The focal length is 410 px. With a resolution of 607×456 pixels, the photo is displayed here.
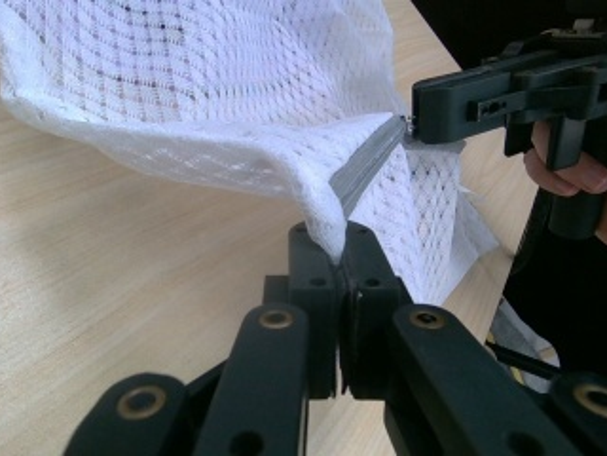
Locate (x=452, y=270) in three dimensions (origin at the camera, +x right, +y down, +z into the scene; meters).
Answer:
(0.103, 0.029, 0.288)

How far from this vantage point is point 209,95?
7.73 inches

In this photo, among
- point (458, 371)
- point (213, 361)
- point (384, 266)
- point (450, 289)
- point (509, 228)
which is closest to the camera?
point (458, 371)

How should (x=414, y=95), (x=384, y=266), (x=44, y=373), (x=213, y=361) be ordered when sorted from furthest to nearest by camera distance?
1. (x=414, y=95)
2. (x=213, y=361)
3. (x=44, y=373)
4. (x=384, y=266)

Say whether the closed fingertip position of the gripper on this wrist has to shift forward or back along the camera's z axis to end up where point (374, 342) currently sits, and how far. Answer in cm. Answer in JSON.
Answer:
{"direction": "back", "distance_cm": 3.4}

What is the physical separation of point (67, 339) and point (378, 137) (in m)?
0.129

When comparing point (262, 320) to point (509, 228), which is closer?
point (262, 320)

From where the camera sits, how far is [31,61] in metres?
0.129

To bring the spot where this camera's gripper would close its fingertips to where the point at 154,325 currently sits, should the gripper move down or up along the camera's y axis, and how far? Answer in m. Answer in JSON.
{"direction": "down", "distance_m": 0.028}

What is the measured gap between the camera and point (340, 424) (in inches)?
7.06

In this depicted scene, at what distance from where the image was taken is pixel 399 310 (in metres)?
0.077

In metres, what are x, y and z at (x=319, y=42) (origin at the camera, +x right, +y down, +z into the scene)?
(0.010, -0.116, 0.258)

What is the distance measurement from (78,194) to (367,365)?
0.123 metres

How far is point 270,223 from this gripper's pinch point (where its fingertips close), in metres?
0.093

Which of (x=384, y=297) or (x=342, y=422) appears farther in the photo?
(x=342, y=422)

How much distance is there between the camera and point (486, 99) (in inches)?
6.75

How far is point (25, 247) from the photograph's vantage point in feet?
0.426

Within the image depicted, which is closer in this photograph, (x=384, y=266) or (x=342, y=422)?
(x=384, y=266)

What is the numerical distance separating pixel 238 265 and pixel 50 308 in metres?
0.075

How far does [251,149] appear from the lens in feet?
0.321

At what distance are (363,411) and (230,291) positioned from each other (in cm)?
8.4

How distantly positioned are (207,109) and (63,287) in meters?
0.104

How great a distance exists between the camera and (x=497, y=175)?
17.54 inches

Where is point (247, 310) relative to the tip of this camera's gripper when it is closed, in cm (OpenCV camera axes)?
(-2.9, 2.7, 6.0)

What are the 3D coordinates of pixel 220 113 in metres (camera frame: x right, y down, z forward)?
(-0.040, -0.056, 0.200)

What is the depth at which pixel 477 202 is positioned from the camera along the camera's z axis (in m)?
0.376

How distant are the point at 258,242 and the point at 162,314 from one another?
60 mm
